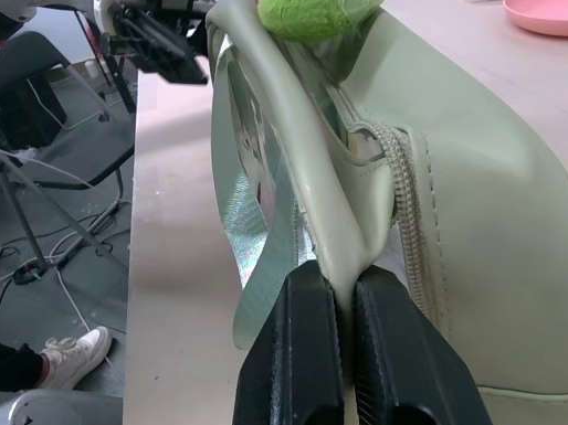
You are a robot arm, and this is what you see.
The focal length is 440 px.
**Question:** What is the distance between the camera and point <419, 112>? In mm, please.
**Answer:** 124

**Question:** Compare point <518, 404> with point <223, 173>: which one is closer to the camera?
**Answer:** point <518, 404>

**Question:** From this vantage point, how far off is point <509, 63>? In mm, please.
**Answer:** 475

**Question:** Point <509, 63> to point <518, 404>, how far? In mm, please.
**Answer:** 453

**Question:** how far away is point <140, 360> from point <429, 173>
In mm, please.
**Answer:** 227

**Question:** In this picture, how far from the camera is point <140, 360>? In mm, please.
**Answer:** 264

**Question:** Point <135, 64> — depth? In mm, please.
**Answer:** 301

